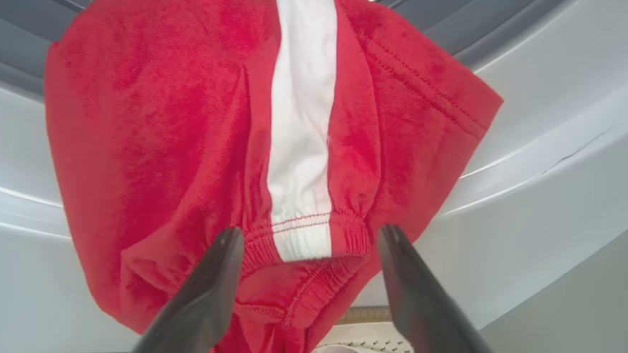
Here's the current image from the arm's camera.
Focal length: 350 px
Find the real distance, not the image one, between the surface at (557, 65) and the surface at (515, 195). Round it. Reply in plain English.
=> Around 3 in.
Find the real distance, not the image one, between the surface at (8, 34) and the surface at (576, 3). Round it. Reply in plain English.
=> Around 9 in.
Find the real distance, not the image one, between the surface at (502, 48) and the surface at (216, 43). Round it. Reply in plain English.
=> Around 5 in.
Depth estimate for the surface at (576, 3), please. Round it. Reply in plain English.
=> The surface at (576, 3) sits about 6 in away.
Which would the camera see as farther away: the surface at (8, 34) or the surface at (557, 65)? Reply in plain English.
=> Looks like the surface at (557, 65).
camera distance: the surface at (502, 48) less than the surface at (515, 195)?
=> yes
